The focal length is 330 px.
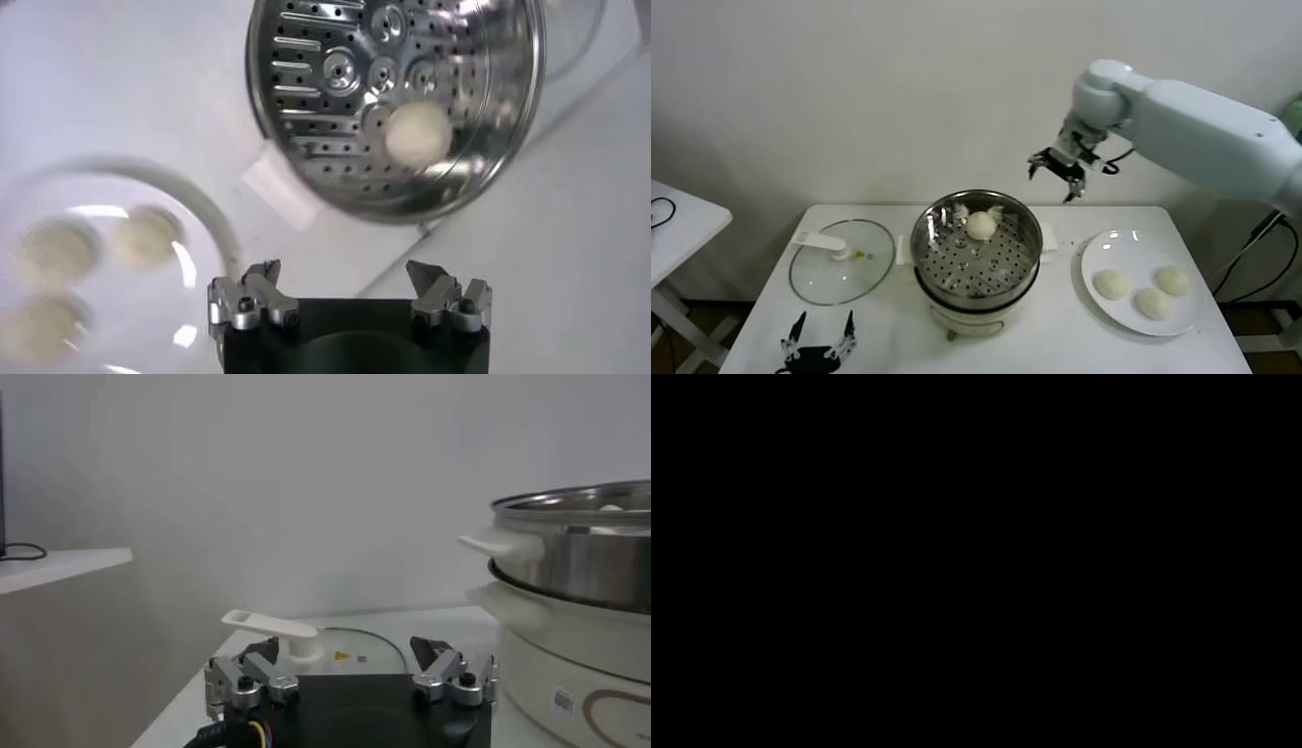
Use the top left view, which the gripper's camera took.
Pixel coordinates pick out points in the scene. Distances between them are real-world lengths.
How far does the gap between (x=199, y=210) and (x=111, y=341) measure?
22.3 cm

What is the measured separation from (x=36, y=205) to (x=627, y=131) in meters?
1.022

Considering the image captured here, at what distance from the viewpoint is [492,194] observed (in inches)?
24.33

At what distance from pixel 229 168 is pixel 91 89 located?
191mm

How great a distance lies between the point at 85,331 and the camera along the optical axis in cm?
45.5

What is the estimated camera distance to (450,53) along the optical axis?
0.386m

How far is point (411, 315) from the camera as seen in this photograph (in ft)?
0.498

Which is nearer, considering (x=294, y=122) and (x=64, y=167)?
(x=294, y=122)

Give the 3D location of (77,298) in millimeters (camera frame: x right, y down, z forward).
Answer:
(-340, 150, 446)

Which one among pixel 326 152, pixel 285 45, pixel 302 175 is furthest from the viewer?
pixel 326 152

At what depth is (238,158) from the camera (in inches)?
18.85

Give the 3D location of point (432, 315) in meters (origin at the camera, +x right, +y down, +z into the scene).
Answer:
(0.045, 0.056, 0.145)

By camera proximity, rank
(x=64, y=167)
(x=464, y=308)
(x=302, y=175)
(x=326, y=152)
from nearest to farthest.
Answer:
(x=464, y=308)
(x=302, y=175)
(x=326, y=152)
(x=64, y=167)

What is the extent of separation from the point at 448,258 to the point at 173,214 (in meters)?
0.465

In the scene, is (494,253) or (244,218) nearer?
(244,218)

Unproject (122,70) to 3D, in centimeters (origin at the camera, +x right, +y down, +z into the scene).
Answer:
(-26.2, -14.9, 41.8)

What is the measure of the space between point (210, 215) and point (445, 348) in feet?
1.353

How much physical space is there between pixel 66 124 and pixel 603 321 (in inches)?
43.89

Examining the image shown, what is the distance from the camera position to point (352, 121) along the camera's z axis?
0.369 meters

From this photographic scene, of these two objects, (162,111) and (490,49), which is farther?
(162,111)

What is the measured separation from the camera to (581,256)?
714 millimetres

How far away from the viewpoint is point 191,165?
46.2cm

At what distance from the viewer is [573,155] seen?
65.3 cm
